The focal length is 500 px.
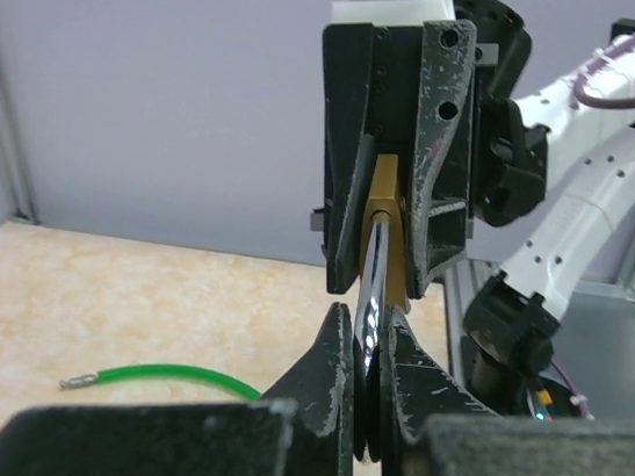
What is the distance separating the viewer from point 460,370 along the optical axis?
0.594 m

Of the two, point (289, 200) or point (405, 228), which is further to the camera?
point (289, 200)

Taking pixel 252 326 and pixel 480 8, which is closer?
pixel 480 8

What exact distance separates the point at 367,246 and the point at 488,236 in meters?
0.681

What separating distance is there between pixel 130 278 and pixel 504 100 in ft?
1.923

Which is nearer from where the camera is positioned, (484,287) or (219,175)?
(484,287)

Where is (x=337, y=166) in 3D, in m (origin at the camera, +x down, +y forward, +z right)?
(-0.026, 0.187, 0.008)

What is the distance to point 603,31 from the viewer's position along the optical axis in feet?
2.039

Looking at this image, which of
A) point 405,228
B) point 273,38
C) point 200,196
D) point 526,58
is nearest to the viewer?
point 405,228

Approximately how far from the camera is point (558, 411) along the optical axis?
21.23 inches

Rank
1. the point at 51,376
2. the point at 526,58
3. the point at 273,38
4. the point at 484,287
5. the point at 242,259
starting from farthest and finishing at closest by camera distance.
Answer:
the point at 242,259
the point at 273,38
the point at 51,376
the point at 484,287
the point at 526,58

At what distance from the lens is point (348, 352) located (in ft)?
0.339

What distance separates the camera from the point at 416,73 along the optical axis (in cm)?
21.0

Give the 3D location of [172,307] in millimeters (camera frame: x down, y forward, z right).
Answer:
(91, 679, -188)

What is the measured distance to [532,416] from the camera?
515 millimetres

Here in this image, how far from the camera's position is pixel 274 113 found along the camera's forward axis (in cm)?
75.2

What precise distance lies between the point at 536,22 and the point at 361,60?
548mm

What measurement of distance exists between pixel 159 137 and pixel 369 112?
26.11 inches

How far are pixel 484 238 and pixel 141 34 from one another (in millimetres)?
595

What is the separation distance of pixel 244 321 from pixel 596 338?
48.2cm

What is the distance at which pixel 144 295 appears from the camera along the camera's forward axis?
70.0cm

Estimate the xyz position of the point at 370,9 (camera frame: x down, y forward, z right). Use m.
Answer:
(-0.101, 0.223, 0.024)

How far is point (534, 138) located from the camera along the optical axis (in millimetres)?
336
